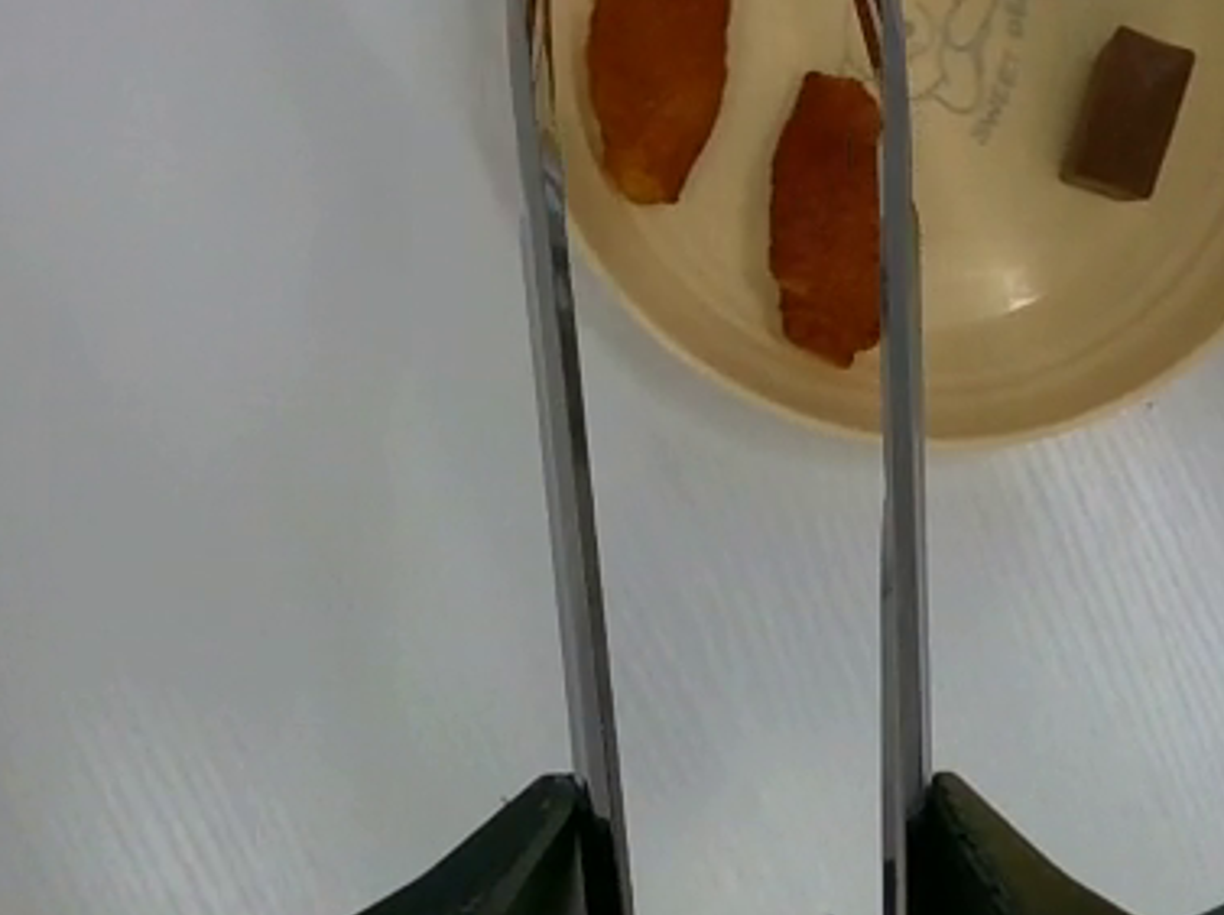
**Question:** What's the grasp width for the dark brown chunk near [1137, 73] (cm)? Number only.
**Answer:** 2.2

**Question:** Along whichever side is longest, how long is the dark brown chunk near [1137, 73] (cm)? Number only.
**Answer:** 3.7

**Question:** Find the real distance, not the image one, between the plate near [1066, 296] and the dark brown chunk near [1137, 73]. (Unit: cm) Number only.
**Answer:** 5.3

